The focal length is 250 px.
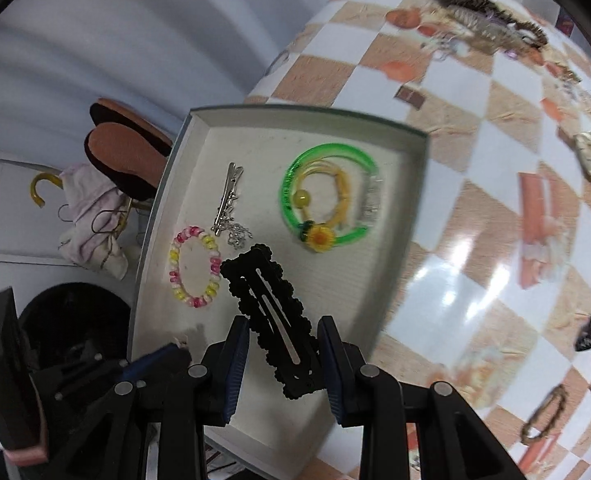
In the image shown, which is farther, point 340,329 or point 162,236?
point 162,236

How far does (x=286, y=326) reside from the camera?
0.118 metres

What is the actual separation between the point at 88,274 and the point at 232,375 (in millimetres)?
704

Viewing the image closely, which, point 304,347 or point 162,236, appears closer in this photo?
point 304,347

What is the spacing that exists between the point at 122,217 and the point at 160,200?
348 mm

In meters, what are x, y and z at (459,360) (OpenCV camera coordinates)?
(0.123, 0.085, 0.142)

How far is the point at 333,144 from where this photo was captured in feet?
0.578

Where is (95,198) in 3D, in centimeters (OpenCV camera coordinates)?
(-43.9, -10.4, 42.4)

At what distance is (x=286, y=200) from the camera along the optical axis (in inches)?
7.33

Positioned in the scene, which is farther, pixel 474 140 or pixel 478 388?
pixel 474 140

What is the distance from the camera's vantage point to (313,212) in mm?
189

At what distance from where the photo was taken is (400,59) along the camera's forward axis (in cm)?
18.3

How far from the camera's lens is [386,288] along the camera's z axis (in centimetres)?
16.1

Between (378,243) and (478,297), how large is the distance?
8.8 centimetres

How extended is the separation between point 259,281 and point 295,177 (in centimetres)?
9.9

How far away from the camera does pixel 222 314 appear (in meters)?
0.204

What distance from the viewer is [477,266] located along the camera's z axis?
148 mm

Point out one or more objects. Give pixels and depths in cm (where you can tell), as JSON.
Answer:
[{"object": "checkered tablecloth", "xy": [493, 227], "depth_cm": 14.6}, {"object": "black bin", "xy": [71, 321]}, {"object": "pink-and-yellow bead bracelet", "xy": [194, 265]}, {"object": "black scalloped hair clip", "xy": [272, 321], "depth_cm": 11.9}, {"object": "brown bracelet", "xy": [542, 420]}, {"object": "green bangle", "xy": [329, 195]}]
